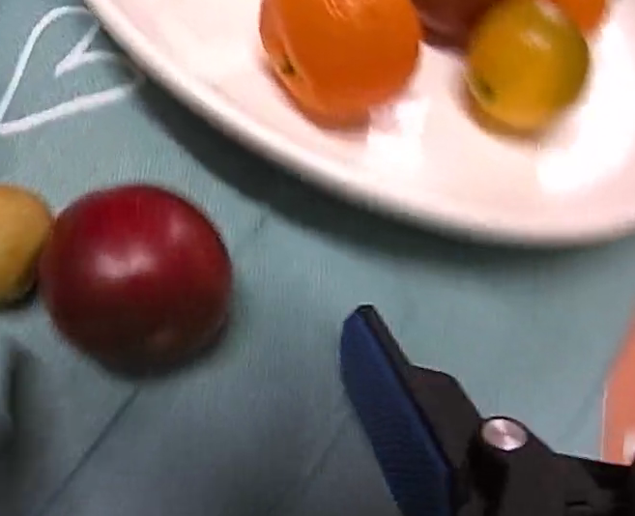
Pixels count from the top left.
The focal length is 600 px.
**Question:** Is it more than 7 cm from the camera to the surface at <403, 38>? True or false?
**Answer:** True.

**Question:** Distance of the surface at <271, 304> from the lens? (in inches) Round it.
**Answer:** Around 6 in.

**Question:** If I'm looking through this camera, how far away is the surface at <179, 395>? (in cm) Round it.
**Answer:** Around 13 cm.

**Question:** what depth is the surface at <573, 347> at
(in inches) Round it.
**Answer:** Around 6 in.

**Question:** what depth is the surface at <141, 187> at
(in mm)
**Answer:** Around 116 mm.

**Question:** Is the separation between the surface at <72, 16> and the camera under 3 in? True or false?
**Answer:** False.

